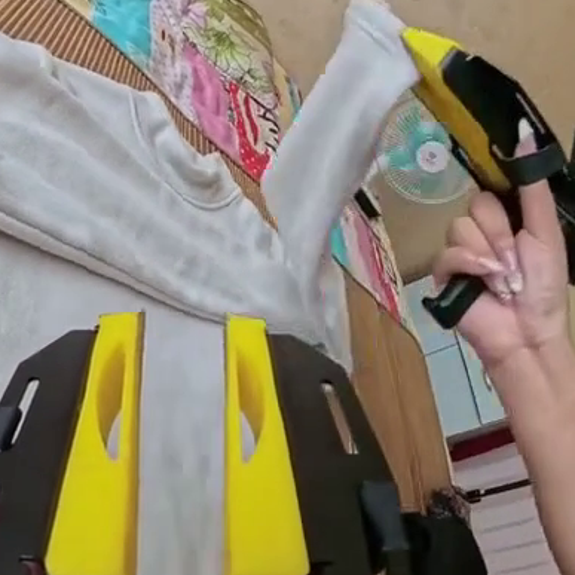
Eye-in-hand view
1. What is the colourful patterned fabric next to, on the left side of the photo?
A brown woven mat
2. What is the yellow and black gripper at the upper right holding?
It is holding the end of a light grey sleeve.
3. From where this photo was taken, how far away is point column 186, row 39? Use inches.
32.2
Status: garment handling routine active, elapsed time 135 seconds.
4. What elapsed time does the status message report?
The reported elapsed time is 135 seconds.
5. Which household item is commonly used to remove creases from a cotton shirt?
A clothes iron
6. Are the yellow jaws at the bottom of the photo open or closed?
The yellow jaws are open, with a gap between them.
